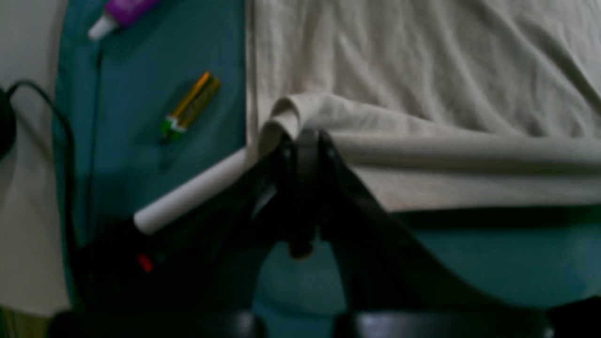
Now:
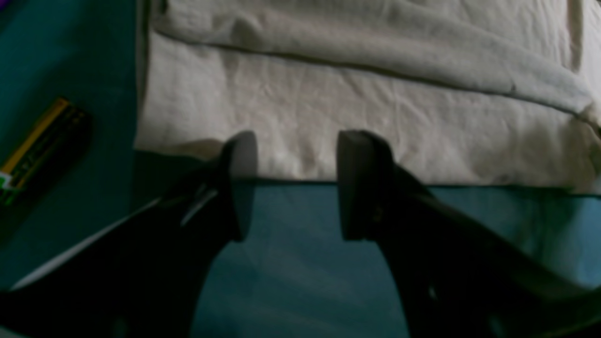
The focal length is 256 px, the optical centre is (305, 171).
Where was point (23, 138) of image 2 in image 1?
[186, 97]
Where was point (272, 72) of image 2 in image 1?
[337, 46]
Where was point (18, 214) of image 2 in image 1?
[180, 146]
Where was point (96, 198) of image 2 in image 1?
[222, 138]
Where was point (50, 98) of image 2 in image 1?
[198, 75]
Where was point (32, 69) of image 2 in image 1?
[188, 57]
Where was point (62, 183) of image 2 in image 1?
[204, 128]
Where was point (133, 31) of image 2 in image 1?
[244, 28]
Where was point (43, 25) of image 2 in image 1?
[194, 30]
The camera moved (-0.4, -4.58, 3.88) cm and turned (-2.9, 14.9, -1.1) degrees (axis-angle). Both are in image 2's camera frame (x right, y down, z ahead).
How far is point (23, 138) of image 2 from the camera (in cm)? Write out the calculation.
Match in image 1: (186, 97)
Lens distortion: too large to triangulate
Estimated depth ≈ 10.1 cm
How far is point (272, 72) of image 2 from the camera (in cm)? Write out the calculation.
Match in image 1: (337, 46)
Lens distortion: small
Corrected for the turn = (337, 46) rotated by (2.9, -14.9, 1.1) degrees = (273, 29)
Disparity in y = 29 − 72 = -43 px
Pixels from centre = 29 − 171 = -142 px
Depth = (focal length × move down − pixels from centre × move ahead) ÷ disparity = (256 × (-4.58) − (-142) × 3.88) ÷ (-43) = (-1172.48 − (-550.96)) ÷ (-43) = -621.52 ÷ (-43) = 14.5 cm
